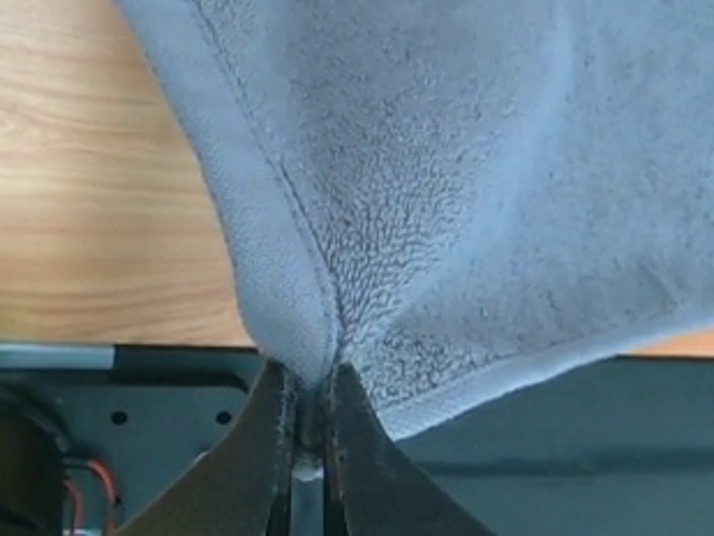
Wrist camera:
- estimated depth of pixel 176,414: 14.0 inches
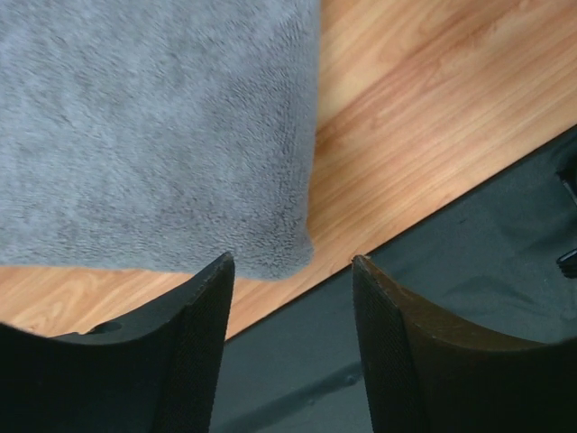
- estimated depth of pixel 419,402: 2.8 inches
